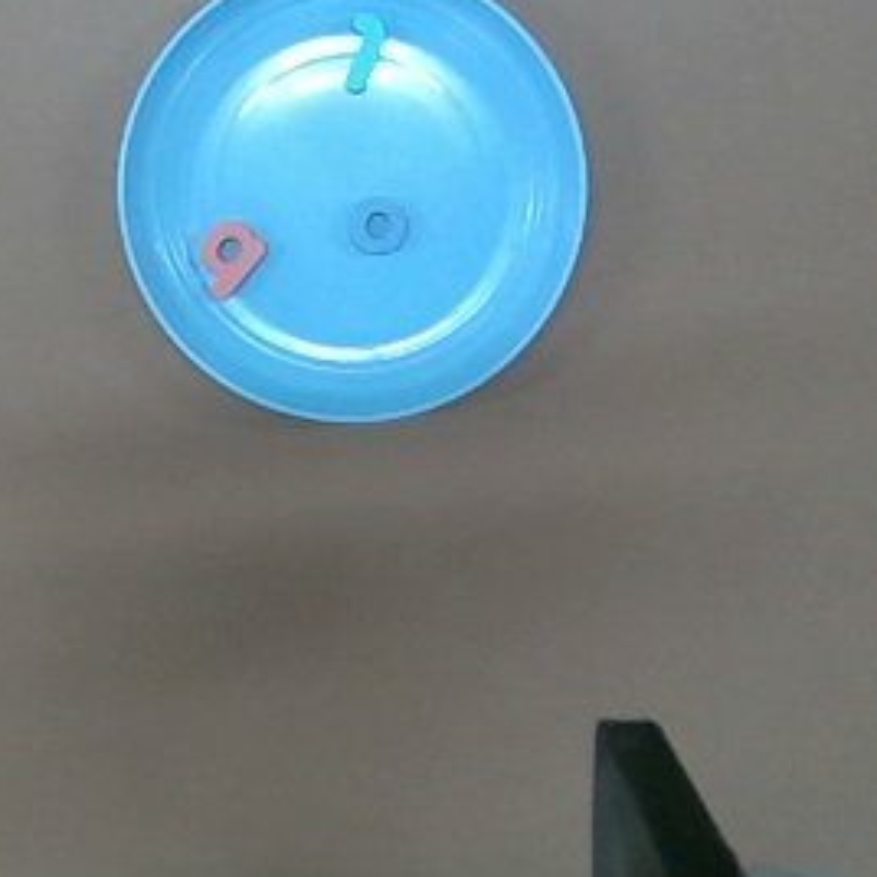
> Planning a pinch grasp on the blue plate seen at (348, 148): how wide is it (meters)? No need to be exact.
0.20 m
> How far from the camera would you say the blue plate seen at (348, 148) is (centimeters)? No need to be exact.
55 cm
